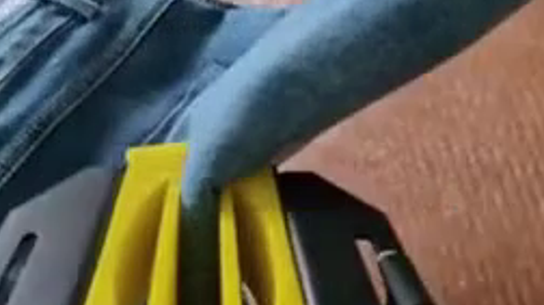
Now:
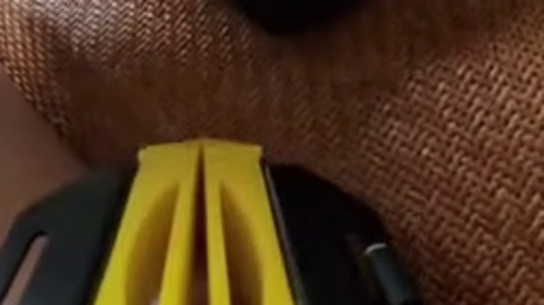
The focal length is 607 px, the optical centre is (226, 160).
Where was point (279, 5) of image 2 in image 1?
out of view
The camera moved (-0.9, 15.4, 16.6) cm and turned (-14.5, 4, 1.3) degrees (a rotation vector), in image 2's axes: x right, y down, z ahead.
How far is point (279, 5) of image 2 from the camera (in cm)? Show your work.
Match in image 1: out of view, so can't triangulate
Estimated depth ≈ 18.7 cm
